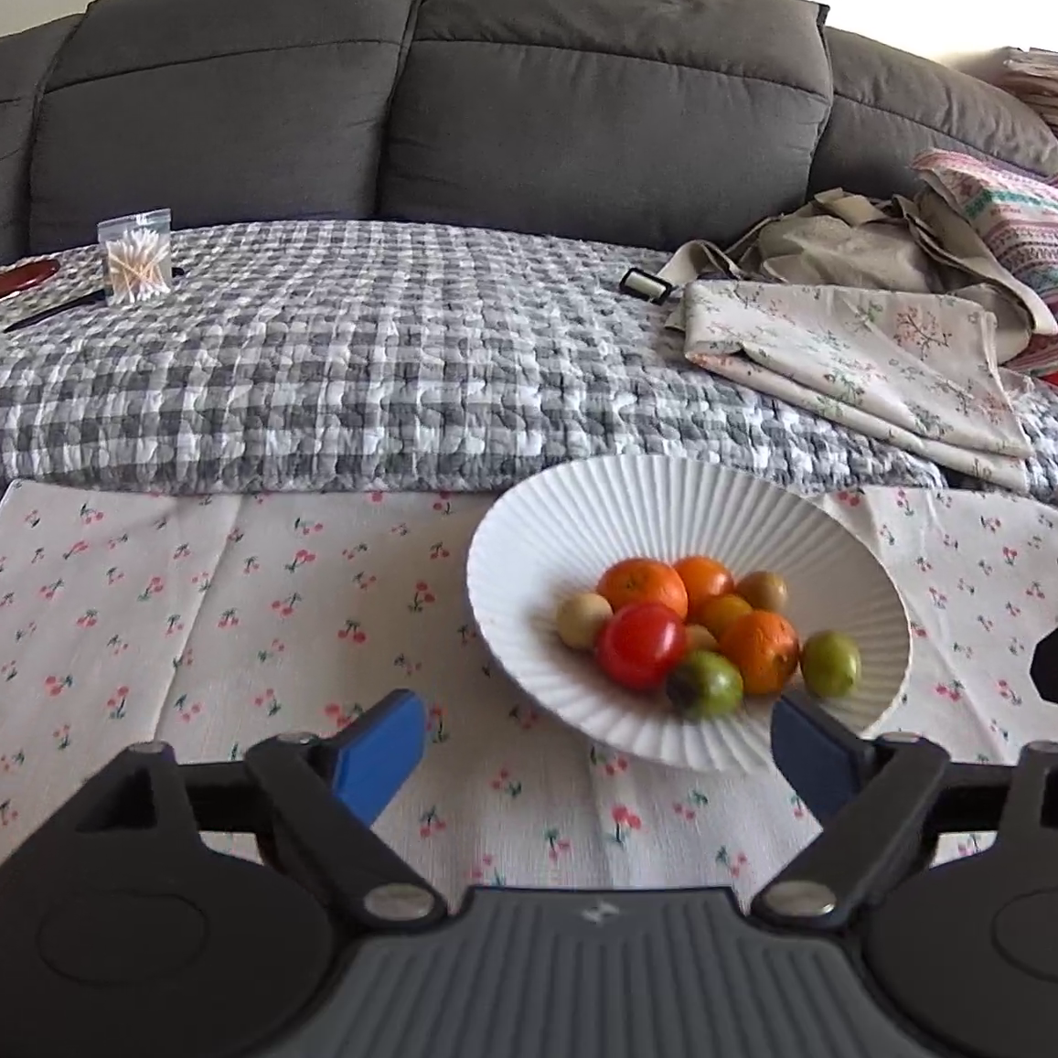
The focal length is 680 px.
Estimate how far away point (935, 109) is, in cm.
81.5
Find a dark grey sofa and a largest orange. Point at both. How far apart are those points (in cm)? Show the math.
Dark grey sofa: at (607, 101), depth ≈ 74.0 cm
Largest orange: at (644, 586), depth ≈ 30.6 cm
Gap across the image ≈ 58.2 cm
Depth gap = 74.0 - 30.6 = 43.4 cm
Total distance = √(gap across the image² + depth gap²) = √(58.2² + 43.4²) = 72.6 cm
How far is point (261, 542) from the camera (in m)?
0.354
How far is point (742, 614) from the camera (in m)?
0.297
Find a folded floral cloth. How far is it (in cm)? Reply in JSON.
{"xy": [864, 356], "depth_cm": 56.6}
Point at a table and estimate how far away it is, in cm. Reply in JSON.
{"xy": [149, 621], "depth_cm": 29.4}
